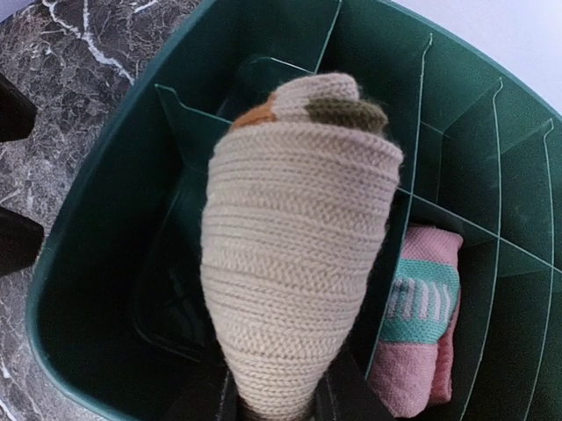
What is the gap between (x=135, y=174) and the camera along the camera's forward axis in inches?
4.76

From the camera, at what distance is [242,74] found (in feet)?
0.672

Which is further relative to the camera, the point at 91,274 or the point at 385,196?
the point at 91,274

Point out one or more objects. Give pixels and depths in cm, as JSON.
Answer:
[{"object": "bin", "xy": [80, 246], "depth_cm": 9.4}, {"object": "pink sock", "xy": [421, 333], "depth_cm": 11.2}, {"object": "tan roll", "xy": [294, 254], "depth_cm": 4.9}]

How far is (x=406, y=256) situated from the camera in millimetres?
130

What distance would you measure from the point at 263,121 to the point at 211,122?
0.253ft

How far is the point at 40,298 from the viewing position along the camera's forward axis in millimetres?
76

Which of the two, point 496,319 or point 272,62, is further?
point 272,62

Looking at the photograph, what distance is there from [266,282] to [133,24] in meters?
0.276

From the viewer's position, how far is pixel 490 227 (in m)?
0.133

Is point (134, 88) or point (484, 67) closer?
point (134, 88)

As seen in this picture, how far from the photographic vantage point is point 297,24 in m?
0.179

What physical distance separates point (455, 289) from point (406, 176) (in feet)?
0.203

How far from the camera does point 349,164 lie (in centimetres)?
4.8

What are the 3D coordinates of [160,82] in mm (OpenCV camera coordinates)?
(-47, -54, 111)

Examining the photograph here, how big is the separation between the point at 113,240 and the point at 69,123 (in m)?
0.129

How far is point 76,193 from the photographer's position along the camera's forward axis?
0.286 feet

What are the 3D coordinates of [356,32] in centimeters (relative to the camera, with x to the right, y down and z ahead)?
(5.4, -11.7, 16.7)
